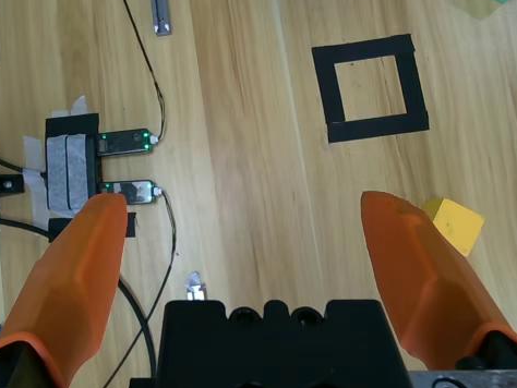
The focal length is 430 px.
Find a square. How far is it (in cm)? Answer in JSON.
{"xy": [398, 46], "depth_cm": 43.8}
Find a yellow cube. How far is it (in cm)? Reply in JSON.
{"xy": [457, 222], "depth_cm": 37.8}
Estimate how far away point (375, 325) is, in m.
0.08
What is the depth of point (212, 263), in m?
0.42
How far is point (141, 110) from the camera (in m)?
0.44
